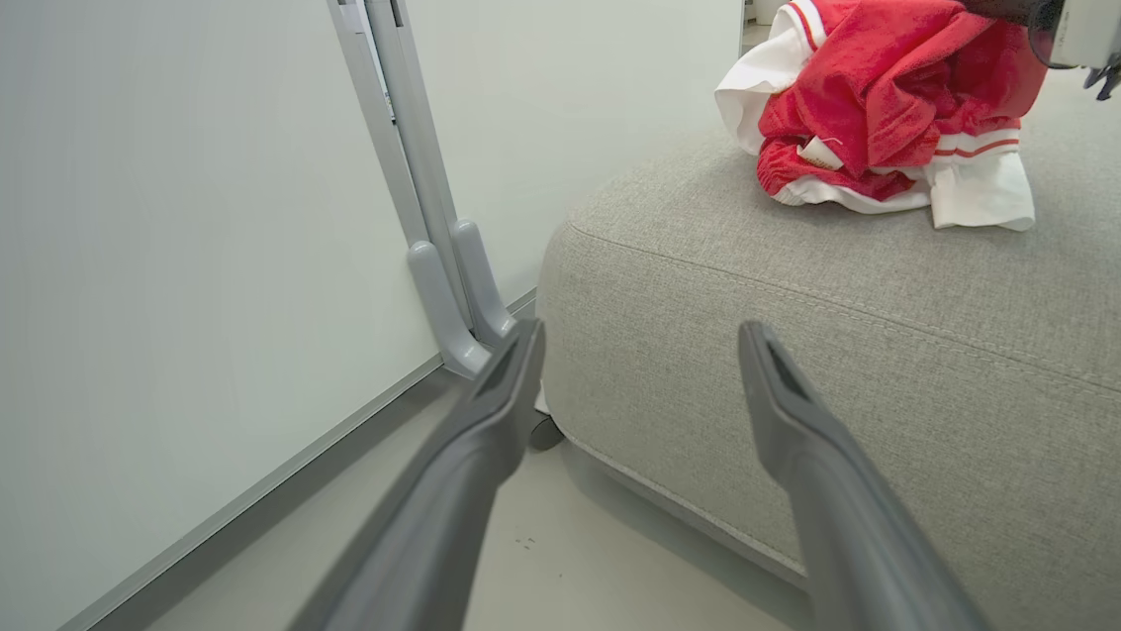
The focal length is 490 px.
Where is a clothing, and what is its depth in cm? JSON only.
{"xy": [884, 98], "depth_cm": 25.9}
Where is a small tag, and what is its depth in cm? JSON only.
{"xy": [814, 152], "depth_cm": 29.9}
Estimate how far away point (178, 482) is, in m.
0.43
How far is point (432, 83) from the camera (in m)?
0.55
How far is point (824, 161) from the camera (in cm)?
30.0
